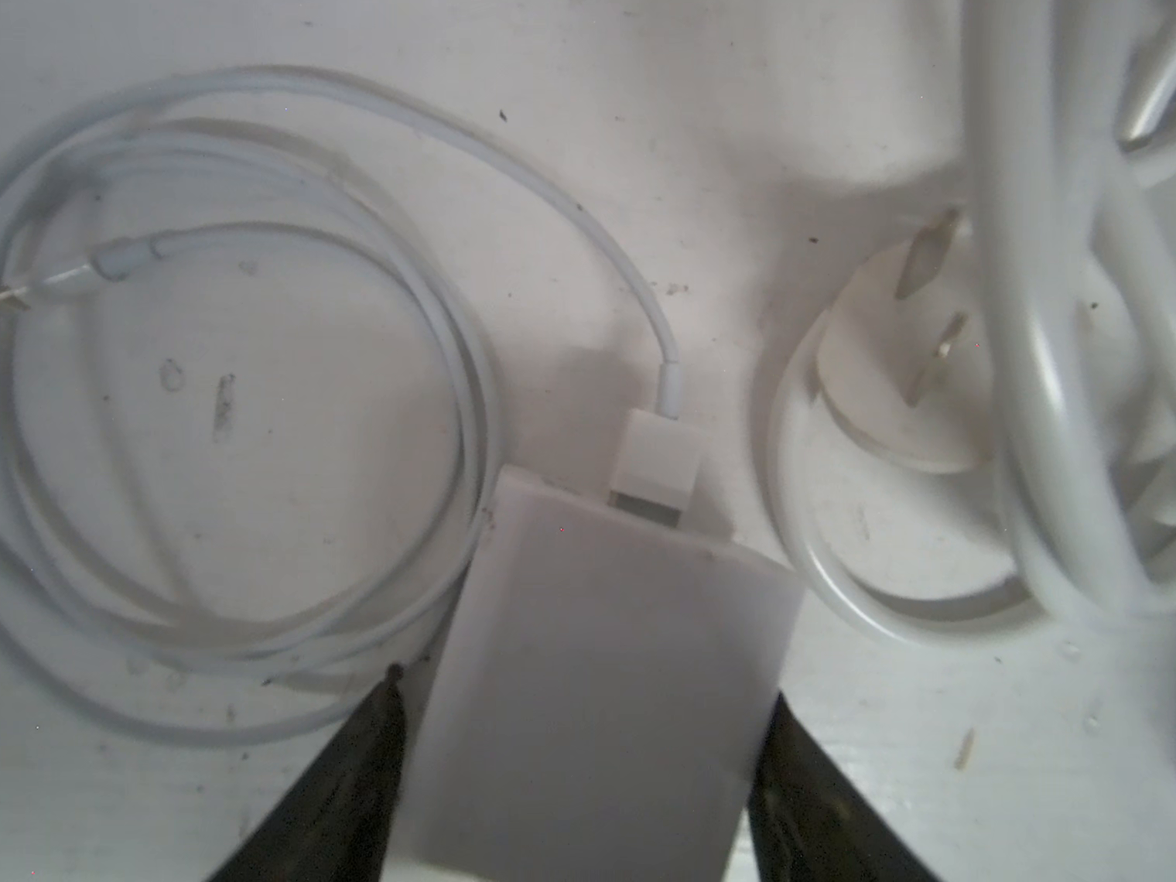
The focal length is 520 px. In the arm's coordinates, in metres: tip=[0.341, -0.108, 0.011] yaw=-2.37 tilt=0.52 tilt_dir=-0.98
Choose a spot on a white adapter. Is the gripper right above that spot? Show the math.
White adapter: pixel (599, 596)
Going straight down, the gripper lands at: (563, 708)
Offset right in the picture ≈ 0.003 m
Offset up in the picture ≈ 0.025 m
Picture right, in the arm's axes = (cos(yaw), sin(yaw)) = (cos(-2.37), sin(-2.37)) = (-0.717, -0.697)
Picture up, in the arm's axes = (-sin(yaw), cos(yaw)) = (0.697, -0.717)
Move = offset right × picture right + offset up × picture up = 0.003 × (-0.717, -0.697) + 0.025 × (0.697, -0.717) = (0.015, -0.020) m
New position = tip + move = (0.341, -0.108) + (0.015, -0.020) = (0.356, -0.128) m
Distance to move = √(0.015² + (-0.020)²) = 0.025 m
Lined up (within 0.02 m)? 0.025 ≥ 0.02, so no
